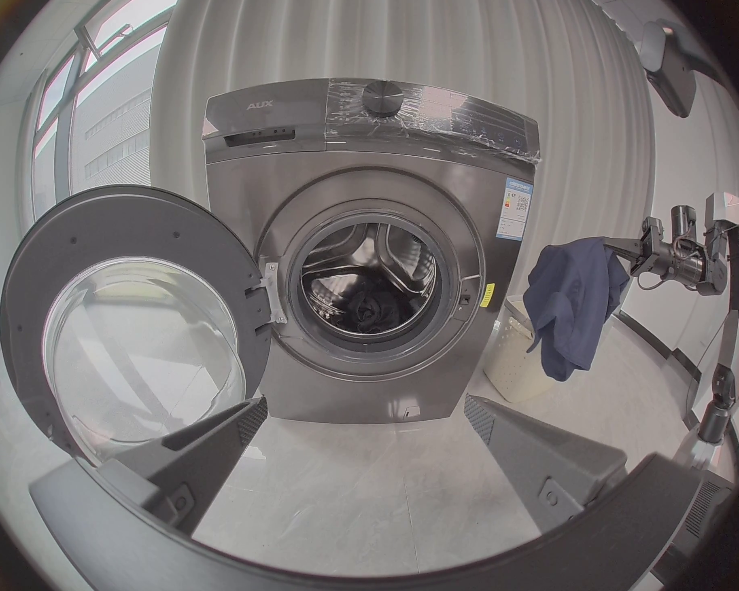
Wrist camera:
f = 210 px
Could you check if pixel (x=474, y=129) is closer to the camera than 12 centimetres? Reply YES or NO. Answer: NO
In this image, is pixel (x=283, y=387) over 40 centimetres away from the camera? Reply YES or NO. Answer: YES
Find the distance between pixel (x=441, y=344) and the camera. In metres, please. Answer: approximately 0.466 metres
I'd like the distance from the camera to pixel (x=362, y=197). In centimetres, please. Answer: approximately 31.8 centimetres
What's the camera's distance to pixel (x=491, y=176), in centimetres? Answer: approximately 29.8 centimetres
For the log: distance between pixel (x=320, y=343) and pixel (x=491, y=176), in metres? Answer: approximately 0.464 metres
